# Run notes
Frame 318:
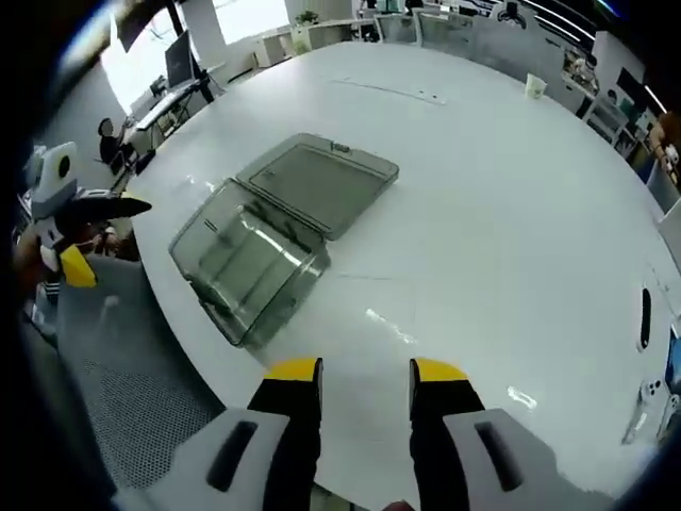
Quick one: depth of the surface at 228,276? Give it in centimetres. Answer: 22.2
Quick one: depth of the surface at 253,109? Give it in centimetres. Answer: 41.0
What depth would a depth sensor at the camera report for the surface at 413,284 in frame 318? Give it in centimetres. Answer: 20.3
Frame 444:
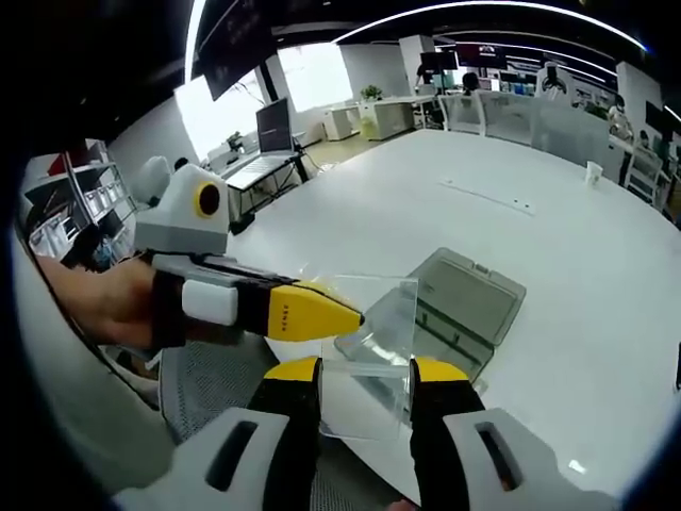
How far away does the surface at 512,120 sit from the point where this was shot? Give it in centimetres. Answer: 107.2
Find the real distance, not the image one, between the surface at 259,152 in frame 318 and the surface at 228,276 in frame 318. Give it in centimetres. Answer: 21.7
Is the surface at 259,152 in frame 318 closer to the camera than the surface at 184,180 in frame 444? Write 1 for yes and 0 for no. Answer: 0
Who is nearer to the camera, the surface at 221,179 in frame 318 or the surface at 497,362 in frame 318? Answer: surface at 497,362 in frame 318
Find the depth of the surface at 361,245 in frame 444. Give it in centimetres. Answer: 46.2
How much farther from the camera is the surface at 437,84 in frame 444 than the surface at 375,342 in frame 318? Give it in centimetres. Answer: 269.6
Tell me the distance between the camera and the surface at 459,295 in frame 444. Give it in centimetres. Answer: 29.9
